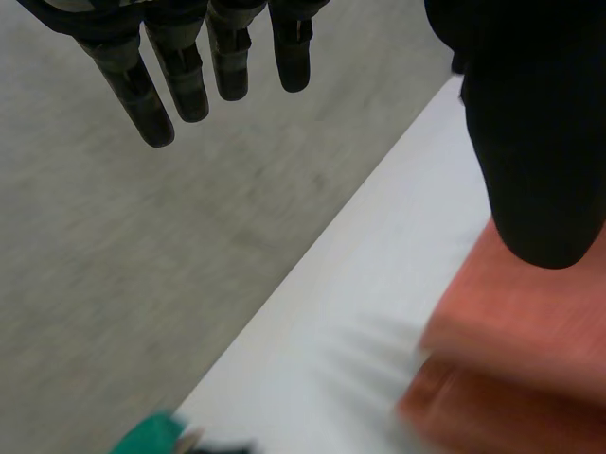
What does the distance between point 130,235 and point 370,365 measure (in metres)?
0.451

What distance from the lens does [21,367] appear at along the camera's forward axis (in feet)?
1.762

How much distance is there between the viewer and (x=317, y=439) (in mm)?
307

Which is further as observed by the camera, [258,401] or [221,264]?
[221,264]

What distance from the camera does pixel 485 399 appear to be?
0.721 feet

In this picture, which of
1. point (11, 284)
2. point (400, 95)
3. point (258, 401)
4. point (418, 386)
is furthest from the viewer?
point (400, 95)

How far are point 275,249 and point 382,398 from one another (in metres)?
0.432

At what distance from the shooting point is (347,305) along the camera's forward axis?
1.417ft

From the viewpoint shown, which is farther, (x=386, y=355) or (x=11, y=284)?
(x=11, y=284)

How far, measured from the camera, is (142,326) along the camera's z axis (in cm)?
60.1

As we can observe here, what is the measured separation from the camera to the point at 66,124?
0.571 meters

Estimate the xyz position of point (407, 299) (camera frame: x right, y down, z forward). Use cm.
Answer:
(9.9, 6.6, 35.5)

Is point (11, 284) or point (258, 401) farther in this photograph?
point (11, 284)

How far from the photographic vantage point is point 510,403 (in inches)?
8.21

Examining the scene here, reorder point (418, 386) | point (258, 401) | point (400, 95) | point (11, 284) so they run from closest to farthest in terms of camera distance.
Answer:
point (418, 386) → point (258, 401) → point (11, 284) → point (400, 95)

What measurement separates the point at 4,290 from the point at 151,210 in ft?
0.764

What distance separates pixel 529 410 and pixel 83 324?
59.4 centimetres

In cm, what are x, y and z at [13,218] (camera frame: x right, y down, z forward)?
(-42.6, -1.8, 54.0)

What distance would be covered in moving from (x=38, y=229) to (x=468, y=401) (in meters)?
0.604

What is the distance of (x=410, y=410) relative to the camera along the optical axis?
0.826 feet

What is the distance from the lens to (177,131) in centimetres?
63.4

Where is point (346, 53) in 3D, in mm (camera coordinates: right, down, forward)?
(87, -368, 768)

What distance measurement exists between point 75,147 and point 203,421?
45.3 cm
